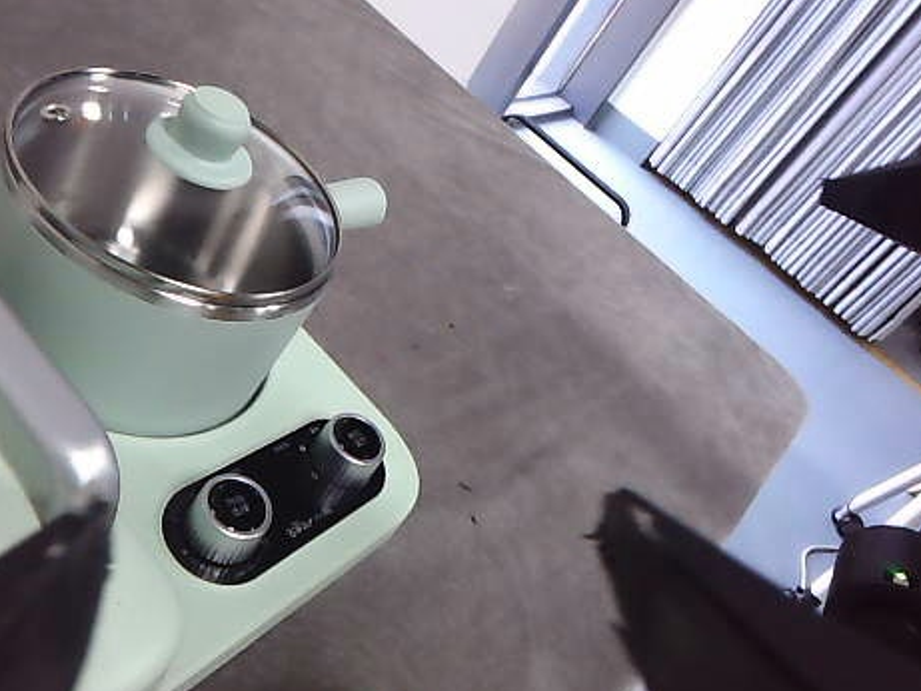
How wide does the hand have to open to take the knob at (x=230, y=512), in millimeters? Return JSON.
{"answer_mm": 32}

